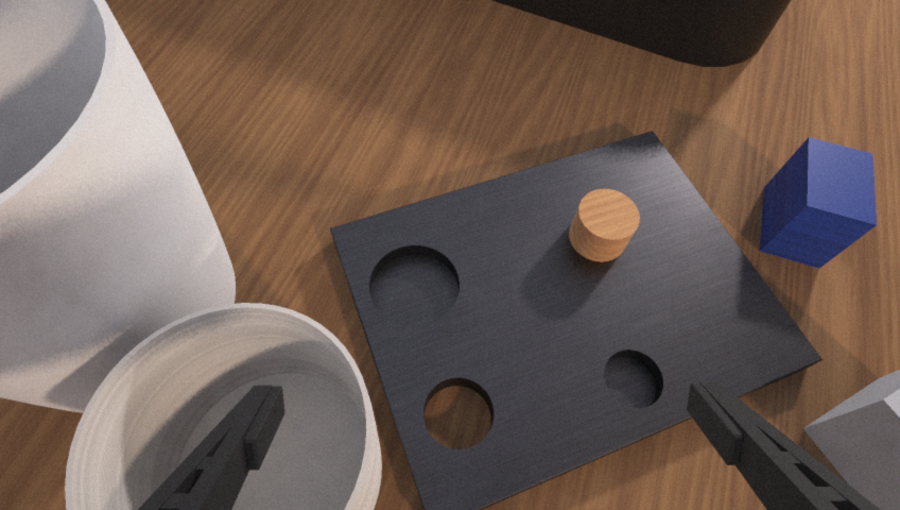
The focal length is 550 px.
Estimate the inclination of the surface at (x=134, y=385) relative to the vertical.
About 1 degree.

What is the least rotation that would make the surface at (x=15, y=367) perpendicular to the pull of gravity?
About 86 degrees.

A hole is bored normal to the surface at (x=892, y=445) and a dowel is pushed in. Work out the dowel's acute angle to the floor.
About 0 degrees.

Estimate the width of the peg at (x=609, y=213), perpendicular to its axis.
About 0.02m.

